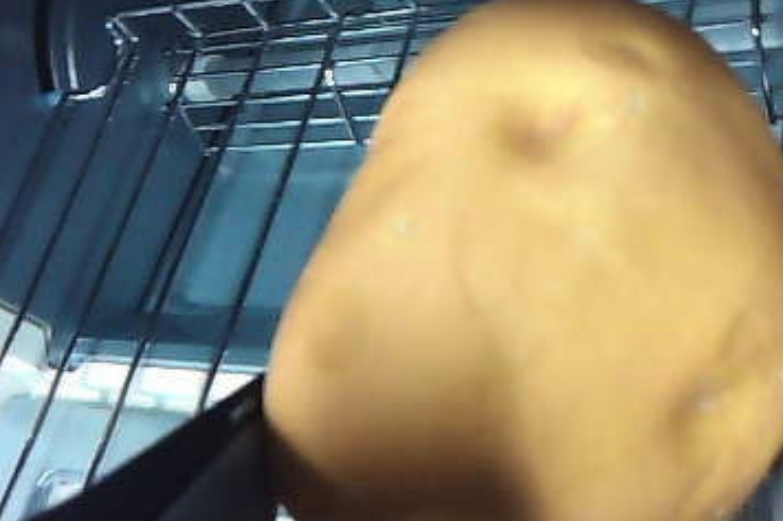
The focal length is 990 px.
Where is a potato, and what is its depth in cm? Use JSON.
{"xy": [546, 330], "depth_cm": 9.7}
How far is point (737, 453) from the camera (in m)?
0.10
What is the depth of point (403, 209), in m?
0.10
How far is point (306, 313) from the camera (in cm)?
10.5
